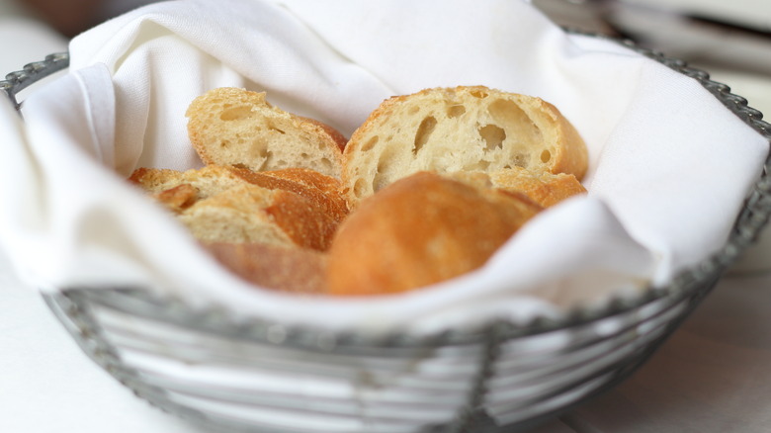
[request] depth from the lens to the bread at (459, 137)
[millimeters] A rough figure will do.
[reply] 384
